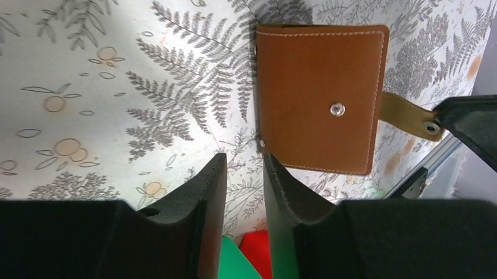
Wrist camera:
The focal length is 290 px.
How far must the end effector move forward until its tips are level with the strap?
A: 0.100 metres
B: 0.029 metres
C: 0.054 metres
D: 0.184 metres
B
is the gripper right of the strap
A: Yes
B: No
B
